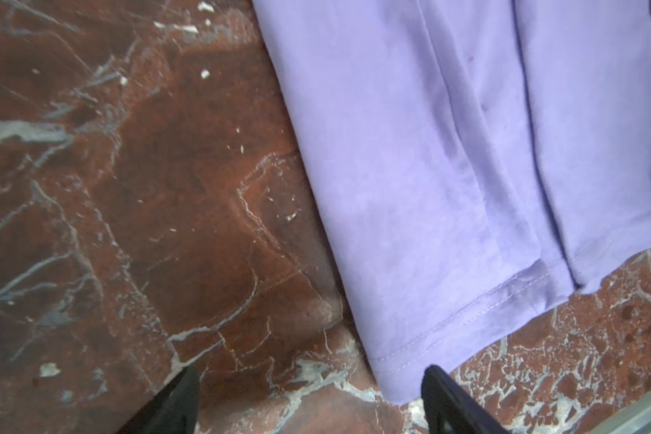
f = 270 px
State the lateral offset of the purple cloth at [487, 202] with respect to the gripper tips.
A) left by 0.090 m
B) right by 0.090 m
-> B) right by 0.090 m
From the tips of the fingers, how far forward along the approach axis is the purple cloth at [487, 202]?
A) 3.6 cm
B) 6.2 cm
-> B) 6.2 cm
